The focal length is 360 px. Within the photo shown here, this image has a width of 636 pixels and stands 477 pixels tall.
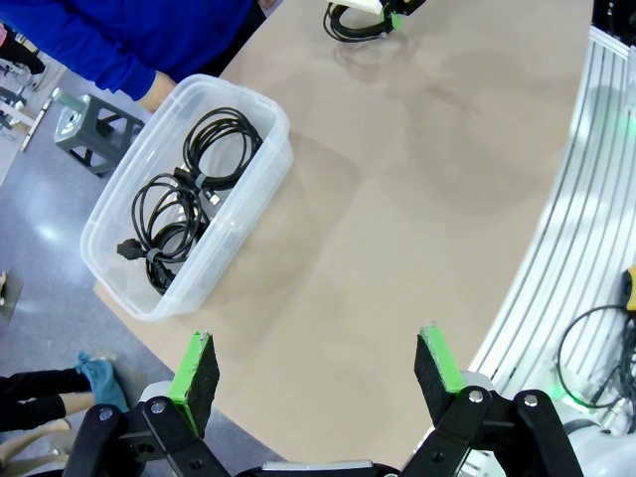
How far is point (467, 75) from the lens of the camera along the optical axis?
1.645 ft

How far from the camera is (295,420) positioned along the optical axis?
45.2cm

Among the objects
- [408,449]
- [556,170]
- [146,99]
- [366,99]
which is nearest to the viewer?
[408,449]

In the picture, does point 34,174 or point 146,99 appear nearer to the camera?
point 146,99

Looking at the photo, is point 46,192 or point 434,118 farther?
point 46,192

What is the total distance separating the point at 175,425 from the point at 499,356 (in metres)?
0.58

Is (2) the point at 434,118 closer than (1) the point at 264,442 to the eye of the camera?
No

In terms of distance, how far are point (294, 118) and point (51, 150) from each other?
2527 millimetres

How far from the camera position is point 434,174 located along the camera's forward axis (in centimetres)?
48.1

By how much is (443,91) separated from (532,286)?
35.7 centimetres

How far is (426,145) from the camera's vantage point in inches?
19.40

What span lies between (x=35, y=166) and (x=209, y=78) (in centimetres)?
263.2

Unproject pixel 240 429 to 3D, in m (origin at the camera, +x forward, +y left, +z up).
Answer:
(1.347, 0.317, -0.772)

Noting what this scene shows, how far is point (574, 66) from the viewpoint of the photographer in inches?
17.97

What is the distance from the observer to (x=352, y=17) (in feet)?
1.91

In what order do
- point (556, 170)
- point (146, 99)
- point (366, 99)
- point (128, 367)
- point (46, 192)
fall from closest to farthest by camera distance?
point (556, 170), point (366, 99), point (146, 99), point (128, 367), point (46, 192)

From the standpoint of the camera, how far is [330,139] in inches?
20.92

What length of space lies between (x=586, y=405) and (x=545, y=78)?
55.3cm

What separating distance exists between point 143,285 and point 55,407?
1.20 meters

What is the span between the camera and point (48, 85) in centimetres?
237.0

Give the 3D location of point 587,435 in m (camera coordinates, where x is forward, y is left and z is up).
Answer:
(0.309, -0.337, -0.238)

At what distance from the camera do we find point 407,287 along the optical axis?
1.501 ft

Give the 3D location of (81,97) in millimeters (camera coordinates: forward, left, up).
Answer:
(1469, 1212, 759)
